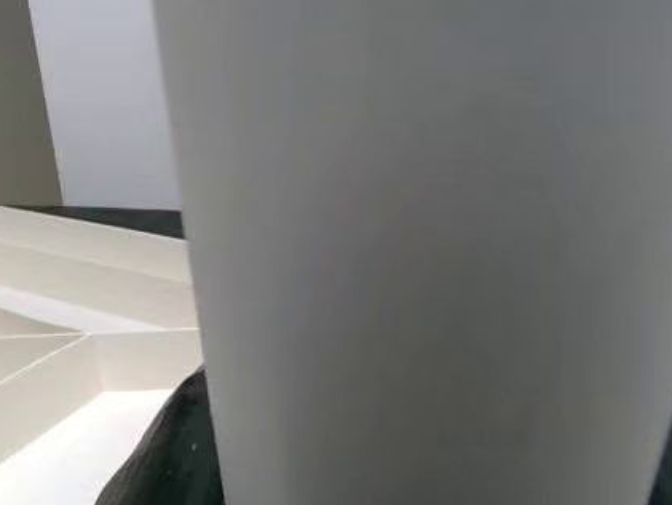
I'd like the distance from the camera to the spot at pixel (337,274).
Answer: Estimated at 5.1 cm.
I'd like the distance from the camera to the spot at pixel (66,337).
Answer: Estimated at 29.3 cm.
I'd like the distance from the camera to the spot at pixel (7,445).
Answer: Estimated at 25.1 cm.
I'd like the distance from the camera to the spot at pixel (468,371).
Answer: Estimated at 5.1 cm.
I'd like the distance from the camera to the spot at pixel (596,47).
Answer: Estimated at 4.4 cm.
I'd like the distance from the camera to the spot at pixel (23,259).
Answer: Estimated at 39.3 cm.
